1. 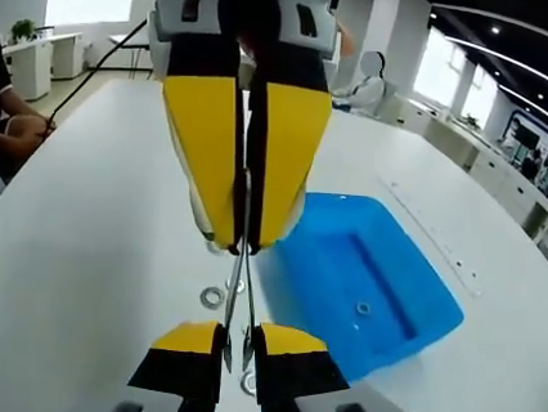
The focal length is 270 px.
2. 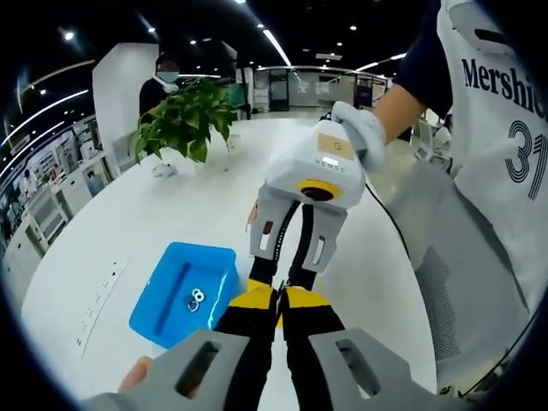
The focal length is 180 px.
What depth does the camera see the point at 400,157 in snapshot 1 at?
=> 64.1 cm
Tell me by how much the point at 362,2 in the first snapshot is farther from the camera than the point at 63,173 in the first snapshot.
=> 323.7 cm
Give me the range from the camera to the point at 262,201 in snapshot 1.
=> 6.9 cm
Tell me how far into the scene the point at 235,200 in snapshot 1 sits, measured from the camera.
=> 6.8 cm
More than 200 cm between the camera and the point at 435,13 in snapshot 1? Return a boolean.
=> True
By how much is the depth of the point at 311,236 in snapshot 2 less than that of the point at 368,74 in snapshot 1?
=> 195.2 cm
